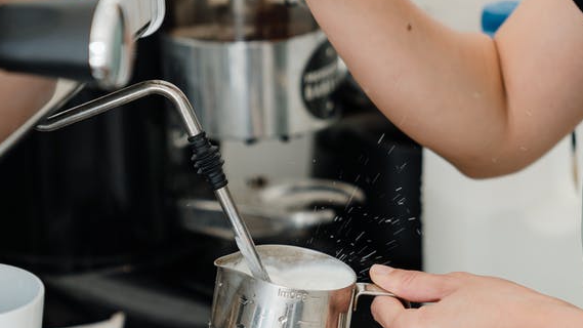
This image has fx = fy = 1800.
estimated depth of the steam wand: 90.0cm
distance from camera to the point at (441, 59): 114.5cm
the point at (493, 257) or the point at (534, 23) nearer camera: The point at (534, 23)
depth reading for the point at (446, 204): 137.2cm
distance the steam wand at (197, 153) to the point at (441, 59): 29.5cm
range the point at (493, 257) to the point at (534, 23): 26.2cm
